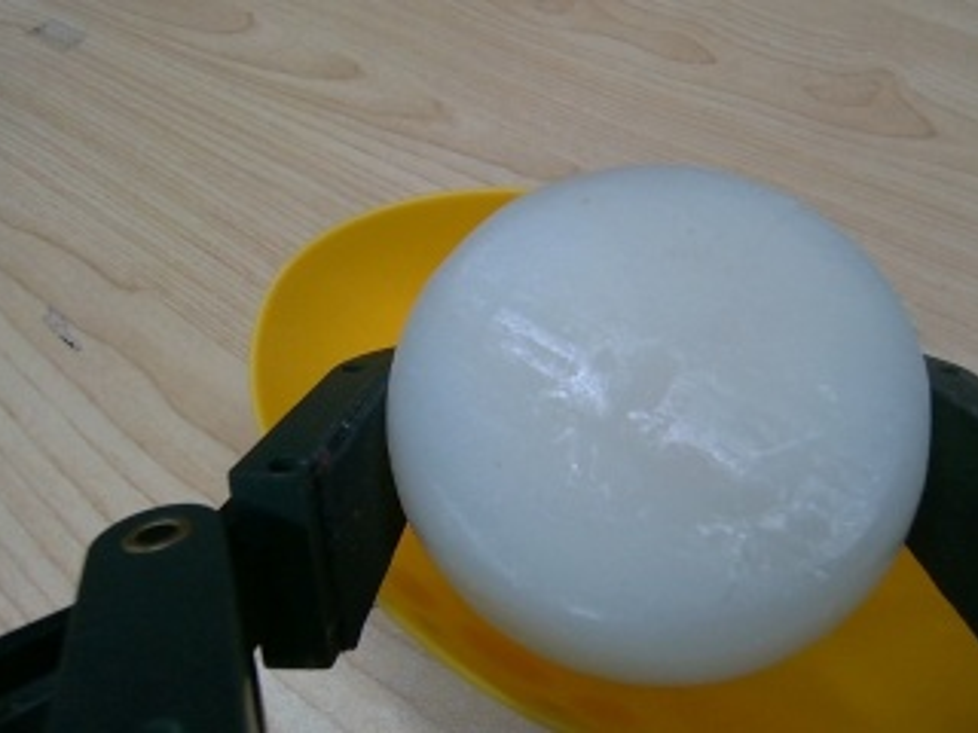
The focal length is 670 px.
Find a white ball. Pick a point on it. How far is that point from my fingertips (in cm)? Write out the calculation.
Where the fingertips would meet: at (638, 404), depth ≈ 11.2 cm
White ball: at (661, 383), depth ≈ 7.1 cm
Ahead = object depth - fingertip depth = 7.1 - 11.2 = -4.1 cm
Right of the fingertips ≈ -0.1 cm
Down from the fingertips ≈ -0.5 cm
Distance = sqrt(ahead^2 + right^2 + down^2) = sqrt((-4.1)^2 + (-0.1)^2 + (-0.5)^2) = 4.1 cm
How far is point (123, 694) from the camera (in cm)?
4.7
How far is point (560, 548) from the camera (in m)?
0.067
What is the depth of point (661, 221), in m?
0.079
